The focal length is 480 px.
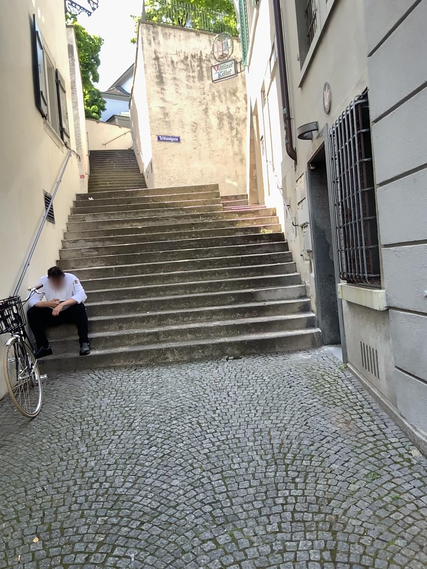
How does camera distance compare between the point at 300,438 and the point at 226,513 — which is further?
the point at 300,438

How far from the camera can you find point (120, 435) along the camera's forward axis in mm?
3463

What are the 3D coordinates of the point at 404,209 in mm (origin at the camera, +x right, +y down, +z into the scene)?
(1113, -432, 2779)

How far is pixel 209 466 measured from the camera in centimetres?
290

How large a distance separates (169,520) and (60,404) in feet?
6.93

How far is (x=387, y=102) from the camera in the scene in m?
2.81

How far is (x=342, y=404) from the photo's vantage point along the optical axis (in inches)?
143

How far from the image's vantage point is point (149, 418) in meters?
3.75

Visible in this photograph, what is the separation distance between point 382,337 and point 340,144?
153cm

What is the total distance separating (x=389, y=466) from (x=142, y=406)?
207 centimetres

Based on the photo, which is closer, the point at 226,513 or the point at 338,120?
the point at 226,513

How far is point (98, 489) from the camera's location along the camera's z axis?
2752 millimetres

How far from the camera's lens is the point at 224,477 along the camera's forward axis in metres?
2.75

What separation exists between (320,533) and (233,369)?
2.73 m

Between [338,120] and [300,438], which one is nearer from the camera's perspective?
[300,438]

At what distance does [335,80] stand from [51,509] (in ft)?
12.2

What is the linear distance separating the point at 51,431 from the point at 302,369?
92.9 inches

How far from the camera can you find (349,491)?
2.49 metres

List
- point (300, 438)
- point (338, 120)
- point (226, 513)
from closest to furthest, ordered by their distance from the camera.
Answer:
point (226, 513), point (300, 438), point (338, 120)

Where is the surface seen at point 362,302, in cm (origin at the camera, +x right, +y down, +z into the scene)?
(112, 15, 361)

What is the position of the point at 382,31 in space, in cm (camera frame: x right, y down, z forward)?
(100, -150, 283)

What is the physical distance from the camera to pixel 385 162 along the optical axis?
2928 mm

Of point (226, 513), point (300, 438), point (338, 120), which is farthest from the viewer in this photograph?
point (338, 120)
